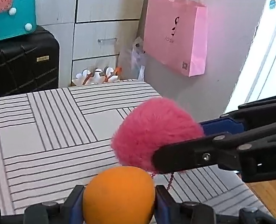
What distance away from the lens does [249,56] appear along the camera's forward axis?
83.3 centimetres

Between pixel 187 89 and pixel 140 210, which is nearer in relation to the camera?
pixel 140 210

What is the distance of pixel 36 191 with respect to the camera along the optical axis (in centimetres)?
27.6

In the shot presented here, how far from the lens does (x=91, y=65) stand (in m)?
1.340

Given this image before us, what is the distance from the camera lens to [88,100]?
43.5cm

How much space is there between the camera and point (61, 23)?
43.72 inches

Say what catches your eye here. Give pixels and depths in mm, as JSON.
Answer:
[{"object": "striped table", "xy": [58, 122], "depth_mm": 377}, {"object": "orange soft ball", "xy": [118, 203], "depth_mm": 125}, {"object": "black suitcase", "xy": [12, 67], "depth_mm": 857}, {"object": "pink paper bag", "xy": [176, 32], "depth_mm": 1005}]

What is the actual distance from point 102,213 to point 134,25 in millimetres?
1304

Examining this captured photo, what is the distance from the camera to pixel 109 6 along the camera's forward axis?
1191 millimetres

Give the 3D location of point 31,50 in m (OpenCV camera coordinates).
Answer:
(-0.364, -0.217, 0.873)

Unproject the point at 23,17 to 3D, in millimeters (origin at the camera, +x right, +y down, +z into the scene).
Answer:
(-383, -328, 833)

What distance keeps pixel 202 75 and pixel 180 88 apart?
0.154 meters

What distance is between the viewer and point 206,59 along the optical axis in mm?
988

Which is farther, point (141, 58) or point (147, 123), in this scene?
point (141, 58)

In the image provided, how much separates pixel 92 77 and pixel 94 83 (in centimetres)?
3.8

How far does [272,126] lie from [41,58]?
897 mm

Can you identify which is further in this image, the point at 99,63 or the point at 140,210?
the point at 99,63

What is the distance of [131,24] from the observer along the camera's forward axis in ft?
4.331
